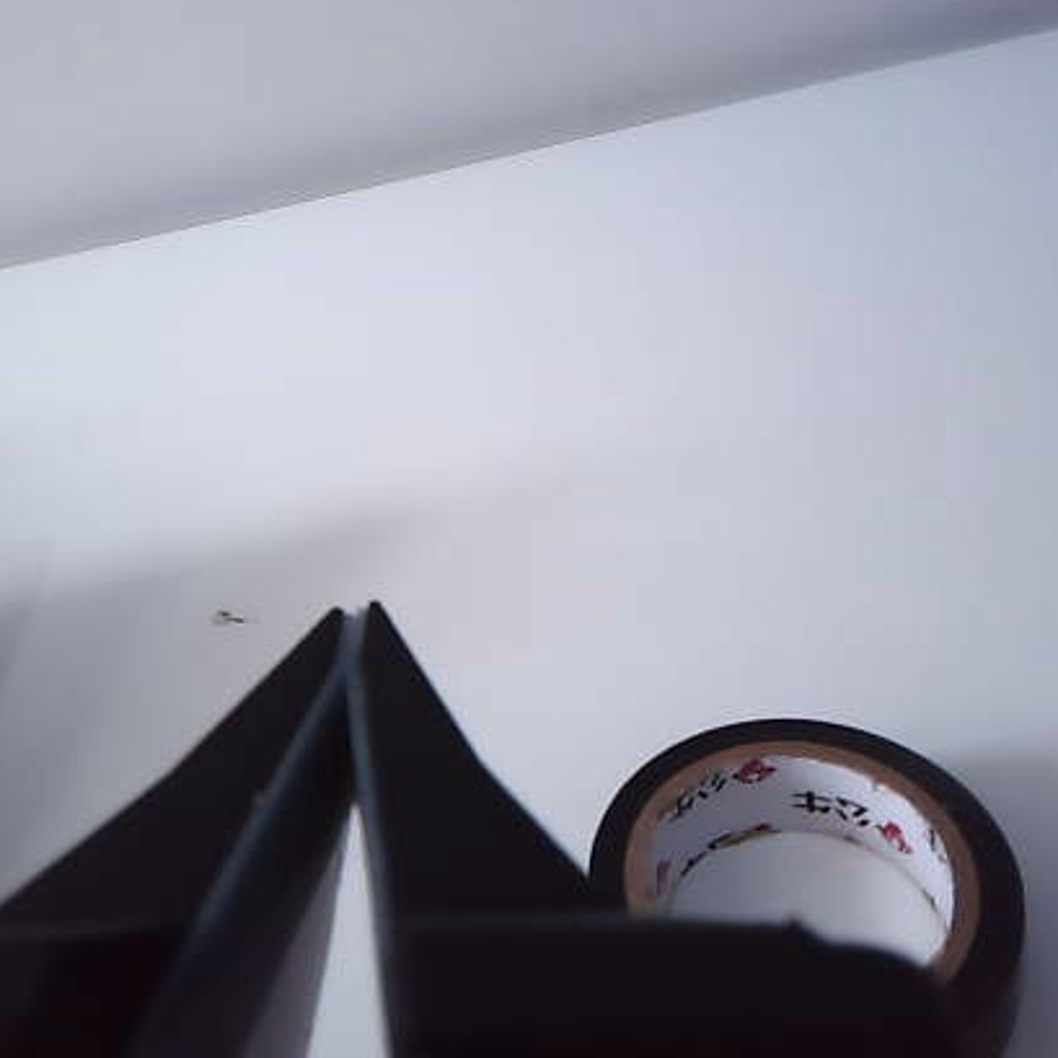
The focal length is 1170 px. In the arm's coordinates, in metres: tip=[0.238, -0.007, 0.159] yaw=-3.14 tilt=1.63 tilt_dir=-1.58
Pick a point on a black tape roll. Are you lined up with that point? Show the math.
Black tape roll: at (810, 865)
Spot straight below the gripper: (313, 890)
Gap right in the image ≈ 0.059 m
Gap up in the image ≈ 0.086 m
Image right, in the arm's axes = (cos(yaw), sin(yaw)) = (cos(-3.14), sin(-3.14)) = (-1.000, -0.002)
Image up, in the arm's axes = (-sin(yaw), cos(yaw)) = (0.002, -1.000)
Move = gap right · image right + gap up · image up = 0.059 · (-1.000, -0.002) + 0.086 · (0.002, -1.000) = (-0.059, -0.086) m
New position = tip + move = (0.238, -0.007) + (-0.059, -0.086) = (0.179, -0.093) m
Length of the move = √((-0.059)² + (-0.086)²) = 0.104 m
Lined up (within 0.02 m)? 0.104 ≥ 0.02, so no
